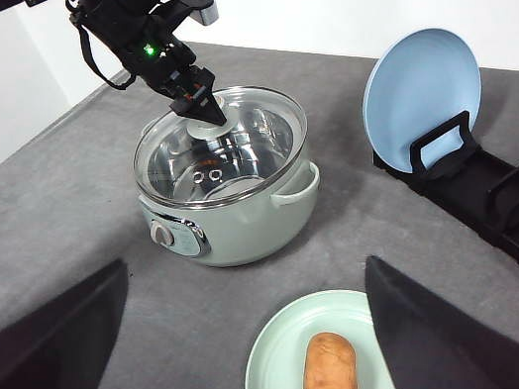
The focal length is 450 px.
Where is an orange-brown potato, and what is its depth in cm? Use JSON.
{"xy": [330, 369], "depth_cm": 43.9}
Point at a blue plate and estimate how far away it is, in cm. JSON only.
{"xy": [421, 92], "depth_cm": 64.4}
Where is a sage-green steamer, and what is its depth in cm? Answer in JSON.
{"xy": [258, 216], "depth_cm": 53.9}
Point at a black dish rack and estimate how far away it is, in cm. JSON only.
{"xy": [495, 196], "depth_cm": 54.0}
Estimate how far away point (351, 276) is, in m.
0.568
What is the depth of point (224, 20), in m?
1.090
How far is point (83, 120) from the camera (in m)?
1.006
